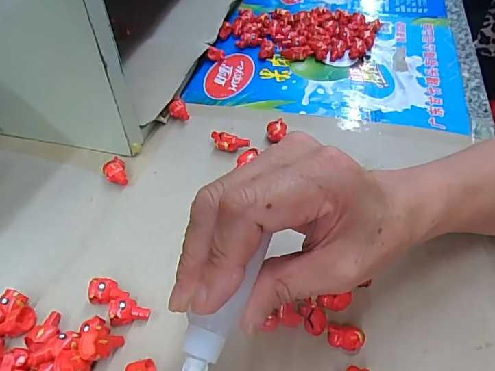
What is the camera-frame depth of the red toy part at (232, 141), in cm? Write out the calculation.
Opposite edges: (211, 134), (249, 146)
Real size parallel to the image plane ≈ 3.7 cm
Size in the image = √((249 − 211)² + (146 − 134)²) = 40 px
Focal length ≈ 400 px
Distance = focal length × real size ÷ size in the image = 400 × 3.7 ÷ 40 = 37.0 cm
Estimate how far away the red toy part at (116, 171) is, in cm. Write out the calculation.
Opposite edges: (117, 156), (117, 184)
Real size parallel to the image plane ≈ 2.4 cm
Size in the image = 184 − 156 = 28 px
Distance = focal length × real size ÷ size in the image = 400 × 2.4 ÷ 28 = 34.3 cm
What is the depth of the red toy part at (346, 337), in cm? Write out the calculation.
Opposite edges: (327, 337), (365, 337)
Real size parallel to the image plane ≈ 2.2 cm
Size in the image = 365 − 327 = 38 px
Distance = focal length × real size ÷ size in the image = 400 × 2.2 ÷ 38 = 23.2 cm
